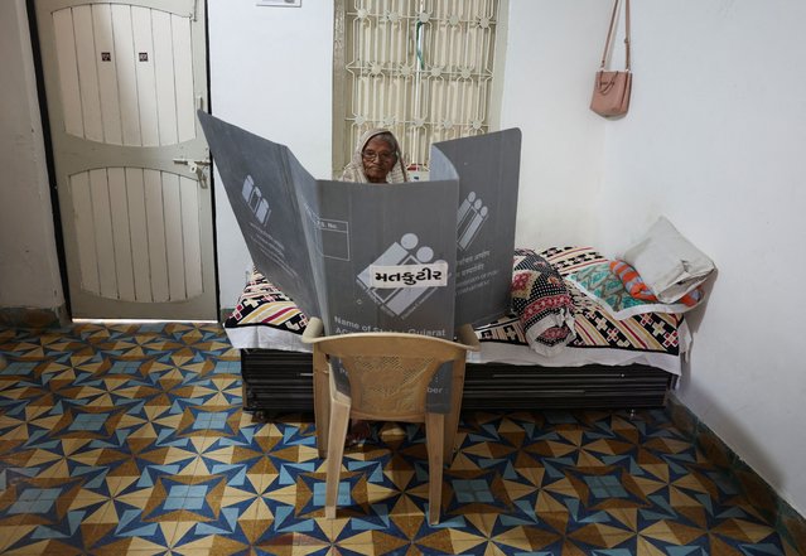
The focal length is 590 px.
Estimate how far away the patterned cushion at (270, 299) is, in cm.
254.9
